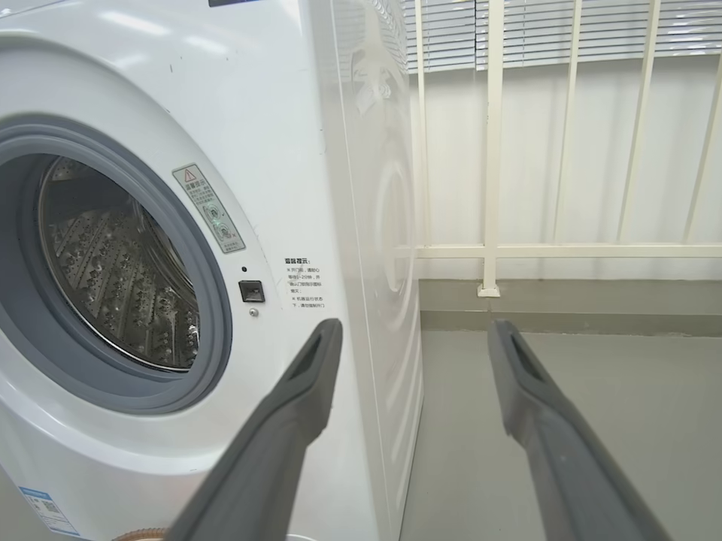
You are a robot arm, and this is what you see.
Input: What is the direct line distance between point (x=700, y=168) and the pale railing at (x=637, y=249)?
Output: Approx. 0.268 meters.
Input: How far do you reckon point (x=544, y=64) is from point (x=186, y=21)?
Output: Approx. 0.959 meters.
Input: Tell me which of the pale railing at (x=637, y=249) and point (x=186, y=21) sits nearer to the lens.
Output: Point (x=186, y=21).
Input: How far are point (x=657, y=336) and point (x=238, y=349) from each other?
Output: Approx. 1.090 meters.
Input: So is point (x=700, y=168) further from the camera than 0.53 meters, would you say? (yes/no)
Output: Yes.
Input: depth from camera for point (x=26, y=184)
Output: Approx. 0.431 meters.
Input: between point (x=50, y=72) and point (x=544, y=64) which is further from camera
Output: Point (x=544, y=64).
